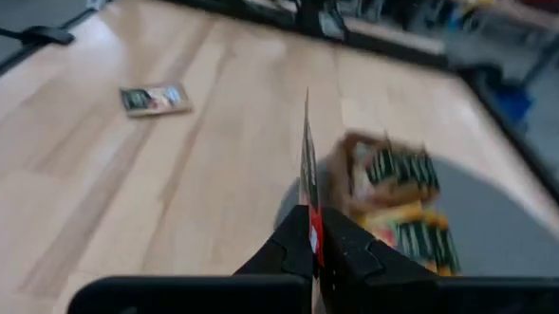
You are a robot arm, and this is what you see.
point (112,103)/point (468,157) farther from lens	Point (468,157).
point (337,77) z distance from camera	54.8 cm.
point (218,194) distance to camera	30.8 cm.
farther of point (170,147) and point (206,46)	Point (206,46).
